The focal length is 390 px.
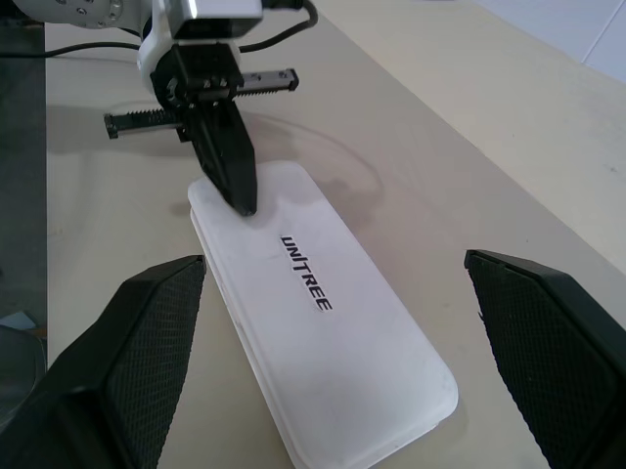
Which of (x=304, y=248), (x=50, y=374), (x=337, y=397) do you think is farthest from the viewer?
(x=304, y=248)

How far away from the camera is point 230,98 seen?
23.7 cm

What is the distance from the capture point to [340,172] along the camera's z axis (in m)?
0.329

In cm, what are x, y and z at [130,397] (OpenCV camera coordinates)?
(-2.8, 2.6, 6.0)

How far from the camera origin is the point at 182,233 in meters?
0.260

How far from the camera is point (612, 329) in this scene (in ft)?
0.203

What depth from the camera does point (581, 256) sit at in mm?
306

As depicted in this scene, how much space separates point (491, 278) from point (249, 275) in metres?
0.168

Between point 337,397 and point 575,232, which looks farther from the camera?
point 575,232

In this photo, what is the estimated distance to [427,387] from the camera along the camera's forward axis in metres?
0.205

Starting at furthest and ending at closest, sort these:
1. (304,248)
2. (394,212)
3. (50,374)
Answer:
(394,212), (304,248), (50,374)

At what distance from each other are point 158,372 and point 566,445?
72 mm

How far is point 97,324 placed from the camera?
6.5cm

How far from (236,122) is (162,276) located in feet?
0.589

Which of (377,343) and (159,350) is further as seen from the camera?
(377,343)

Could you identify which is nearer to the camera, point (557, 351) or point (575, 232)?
point (557, 351)

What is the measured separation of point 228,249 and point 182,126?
0.086m

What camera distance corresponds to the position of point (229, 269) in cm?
23.7

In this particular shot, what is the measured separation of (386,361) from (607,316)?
0.160 metres

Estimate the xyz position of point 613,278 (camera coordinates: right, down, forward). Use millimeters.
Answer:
(235, 35, 292)

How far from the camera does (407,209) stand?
30.8 centimetres

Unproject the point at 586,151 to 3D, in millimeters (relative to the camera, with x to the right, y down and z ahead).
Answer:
(311, -91, 425)

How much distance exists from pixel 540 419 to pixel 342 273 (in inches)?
7.07
